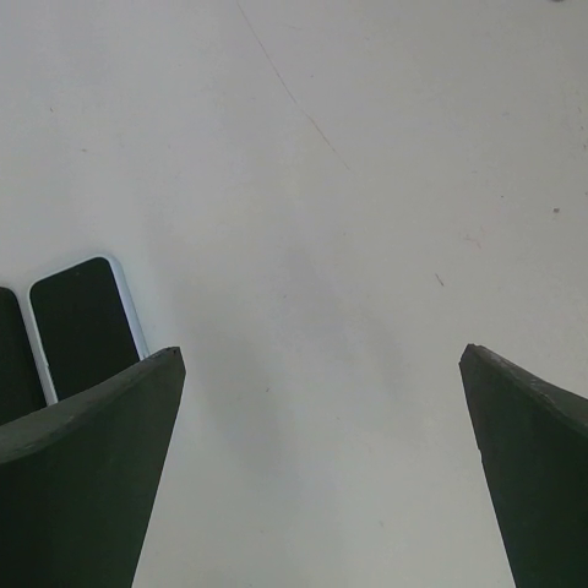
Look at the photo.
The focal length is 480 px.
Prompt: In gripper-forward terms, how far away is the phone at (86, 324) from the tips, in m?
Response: about 0.137 m

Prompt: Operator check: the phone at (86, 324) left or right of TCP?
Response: left

